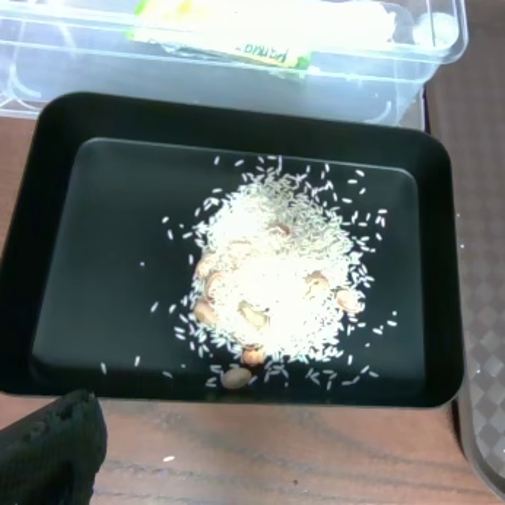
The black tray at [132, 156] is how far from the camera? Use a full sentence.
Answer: Relative to the camera, the black tray at [132, 156] sits at a depth of 33.3 centimeters.
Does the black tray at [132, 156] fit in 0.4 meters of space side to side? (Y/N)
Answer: Y
